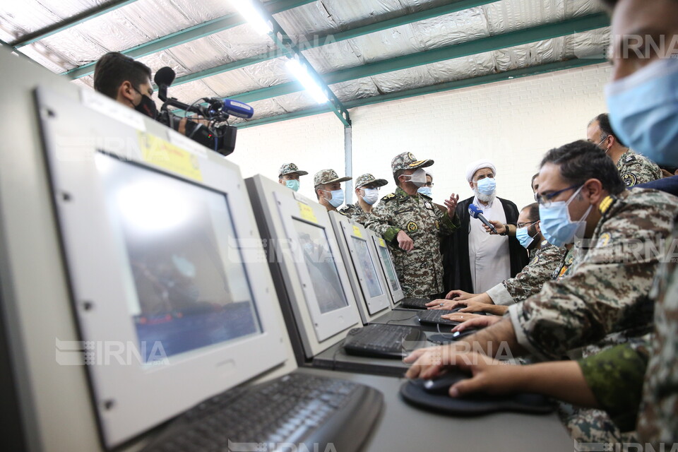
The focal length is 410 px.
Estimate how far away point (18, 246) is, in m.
0.420
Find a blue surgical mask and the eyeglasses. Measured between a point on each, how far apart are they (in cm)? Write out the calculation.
Blue surgical mask: pixel (561, 222), depth ≈ 98.9 cm
Eyeglasses: pixel (551, 195), depth ≈ 100.0 cm
Offset in the image plane ≈ 6.8 cm
Depth offset = 100.0 - 98.9 = 1.1 cm
Total distance = sqrt(offset in the image plane^2 + depth offset^2) = sqrt(6.8^2 + 1.1^2) = 6.9 cm
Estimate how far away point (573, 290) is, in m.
0.727
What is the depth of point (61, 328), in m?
0.433
